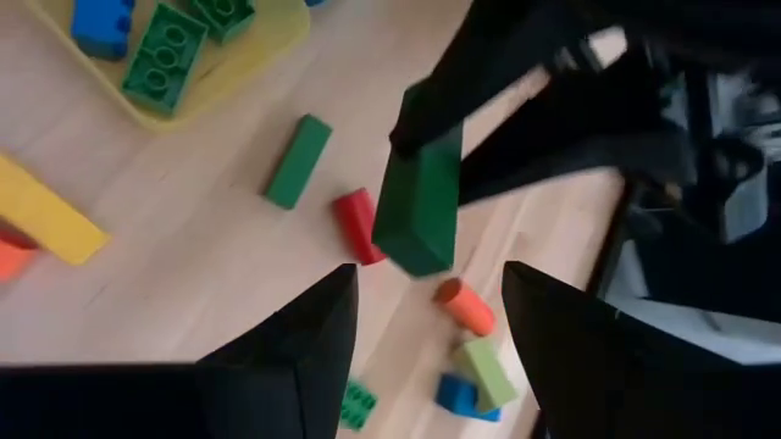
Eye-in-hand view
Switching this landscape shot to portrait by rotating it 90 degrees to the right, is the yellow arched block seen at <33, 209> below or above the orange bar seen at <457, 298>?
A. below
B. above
B

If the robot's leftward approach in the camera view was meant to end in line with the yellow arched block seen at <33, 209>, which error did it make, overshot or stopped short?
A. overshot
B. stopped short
B

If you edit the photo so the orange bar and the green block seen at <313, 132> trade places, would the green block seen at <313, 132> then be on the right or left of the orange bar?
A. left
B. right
B

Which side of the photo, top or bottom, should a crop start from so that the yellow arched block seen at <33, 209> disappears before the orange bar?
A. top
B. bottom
A

